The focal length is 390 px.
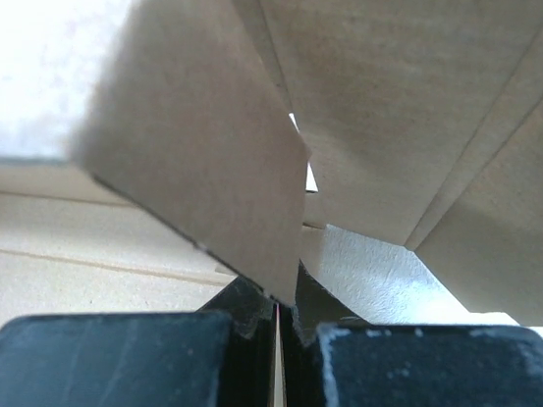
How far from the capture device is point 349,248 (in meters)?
0.158

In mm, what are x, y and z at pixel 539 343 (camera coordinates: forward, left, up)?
(32, -23, -12)

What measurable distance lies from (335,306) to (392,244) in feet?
0.253

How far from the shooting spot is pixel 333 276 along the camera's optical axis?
156 mm

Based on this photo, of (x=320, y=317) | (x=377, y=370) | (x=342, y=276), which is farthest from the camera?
(x=342, y=276)

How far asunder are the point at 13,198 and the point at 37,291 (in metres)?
0.052

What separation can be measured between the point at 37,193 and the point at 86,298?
61 mm

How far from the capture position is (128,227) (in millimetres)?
186

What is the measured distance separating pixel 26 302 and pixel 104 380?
7.53 inches

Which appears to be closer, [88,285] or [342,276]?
[342,276]

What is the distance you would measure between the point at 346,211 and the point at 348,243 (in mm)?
26

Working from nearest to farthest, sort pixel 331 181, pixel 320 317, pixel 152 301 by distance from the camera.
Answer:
pixel 320 317
pixel 331 181
pixel 152 301

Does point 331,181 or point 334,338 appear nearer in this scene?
point 334,338

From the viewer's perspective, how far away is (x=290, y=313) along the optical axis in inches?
3.17

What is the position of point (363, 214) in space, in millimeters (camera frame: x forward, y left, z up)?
(133, -32, -4)

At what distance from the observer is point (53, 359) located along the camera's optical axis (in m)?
0.032

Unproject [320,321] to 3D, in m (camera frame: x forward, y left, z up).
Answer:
(0.077, -0.010, -0.024)

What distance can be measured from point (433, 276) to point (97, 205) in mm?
158

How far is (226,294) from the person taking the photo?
0.304 ft

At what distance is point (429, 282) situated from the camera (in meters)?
0.148

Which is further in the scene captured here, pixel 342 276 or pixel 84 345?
pixel 342 276

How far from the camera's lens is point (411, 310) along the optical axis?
14.7 cm

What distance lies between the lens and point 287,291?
83 mm
